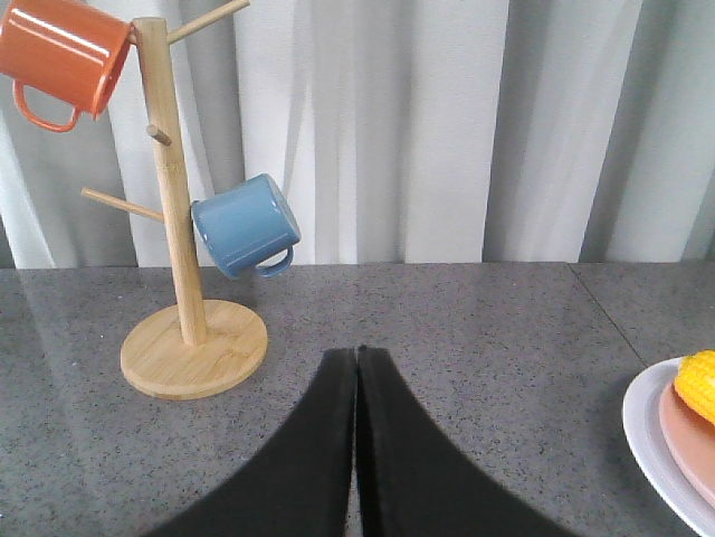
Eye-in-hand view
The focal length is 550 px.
Query: Less than 30in from the camera: is that where the white plate located at 660,442 is? True or false?
Result: True
Query: What distance is the point at 657,405 from the camera at?
Result: About 16.9in
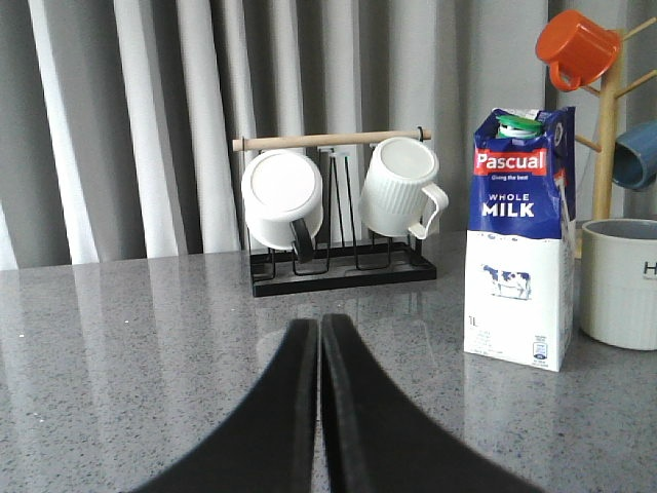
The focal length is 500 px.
Query: Less than 34in from the camera: is that where the point at 237,386 is? True or false?
Result: True
Query: What distance is the point at 56,188 from the camera at?
Result: About 30.3in
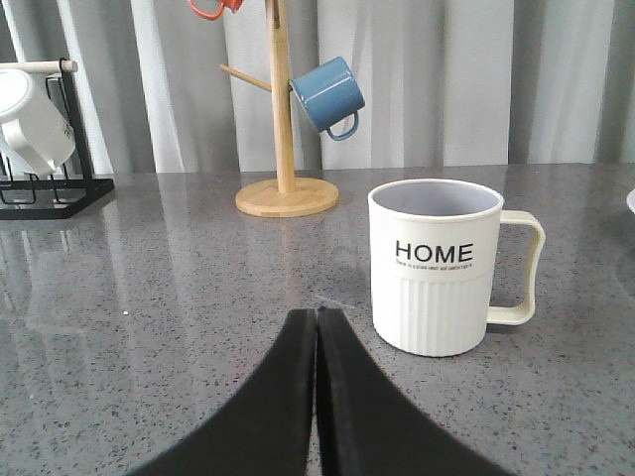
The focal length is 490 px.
Query: Less than 10in from the camera: is that where the point at 169,307 is? True or false?
Result: False
Query: What distance is the cup located at 437,266 from the camera at?
Result: About 11.3in
